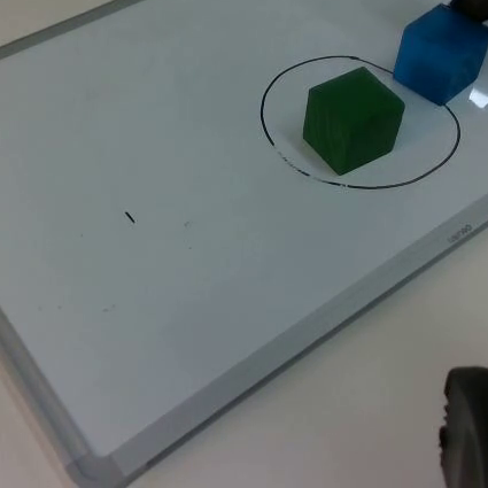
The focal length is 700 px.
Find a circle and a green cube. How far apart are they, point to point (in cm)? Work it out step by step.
Circle: at (361, 183), depth ≈ 51.4 cm
Green cube: at (351, 119), depth ≈ 48.4 cm
Offset in the image plane ≈ 4.3 cm
Depth offset = 51.4 − 48.4 = 3.0 cm
Total distance = √(offset in the image plane² + depth offset²) = √(4.3² + 3.0²) = 5.2 cm
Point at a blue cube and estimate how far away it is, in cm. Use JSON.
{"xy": [440, 52], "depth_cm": 53.5}
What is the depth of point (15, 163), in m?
0.54
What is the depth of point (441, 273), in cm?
46.5
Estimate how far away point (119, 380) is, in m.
0.42
